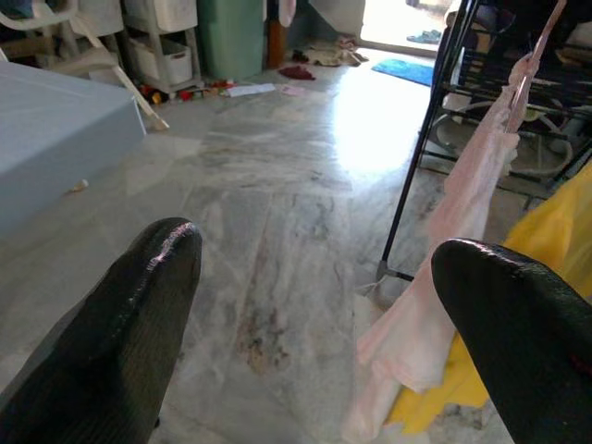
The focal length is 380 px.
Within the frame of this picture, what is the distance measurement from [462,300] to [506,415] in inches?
1.00

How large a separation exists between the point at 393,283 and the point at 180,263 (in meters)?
1.117

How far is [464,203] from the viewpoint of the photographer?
1.303 ft

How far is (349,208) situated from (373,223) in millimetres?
108

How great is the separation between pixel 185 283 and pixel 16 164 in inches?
10.69

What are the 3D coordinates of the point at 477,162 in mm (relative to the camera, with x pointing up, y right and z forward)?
(64, 196, 411)

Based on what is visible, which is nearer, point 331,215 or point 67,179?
point 67,179

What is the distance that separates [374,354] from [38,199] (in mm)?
388

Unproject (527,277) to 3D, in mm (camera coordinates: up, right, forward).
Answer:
(-11, 44, 72)

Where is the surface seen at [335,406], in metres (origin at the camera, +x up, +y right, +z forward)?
(-0.424, 0.084, 0.859)

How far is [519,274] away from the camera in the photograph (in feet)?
0.241

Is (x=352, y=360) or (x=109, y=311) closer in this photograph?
(x=109, y=311)

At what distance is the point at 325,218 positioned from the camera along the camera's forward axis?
1.333 m

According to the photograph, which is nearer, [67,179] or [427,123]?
[67,179]

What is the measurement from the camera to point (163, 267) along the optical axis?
7.4 cm

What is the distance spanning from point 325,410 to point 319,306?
0.276 m

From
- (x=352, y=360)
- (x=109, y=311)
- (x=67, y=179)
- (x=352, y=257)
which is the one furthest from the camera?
(x=352, y=257)

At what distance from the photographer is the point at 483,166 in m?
0.399

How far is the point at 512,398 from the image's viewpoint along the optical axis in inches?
2.93

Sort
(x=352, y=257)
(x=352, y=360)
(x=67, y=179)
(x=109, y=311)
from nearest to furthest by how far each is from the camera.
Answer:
(x=109, y=311) < (x=67, y=179) < (x=352, y=360) < (x=352, y=257)

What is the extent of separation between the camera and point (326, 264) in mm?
1170

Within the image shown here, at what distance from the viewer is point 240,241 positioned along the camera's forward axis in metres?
1.216

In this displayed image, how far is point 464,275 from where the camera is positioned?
0.297 ft
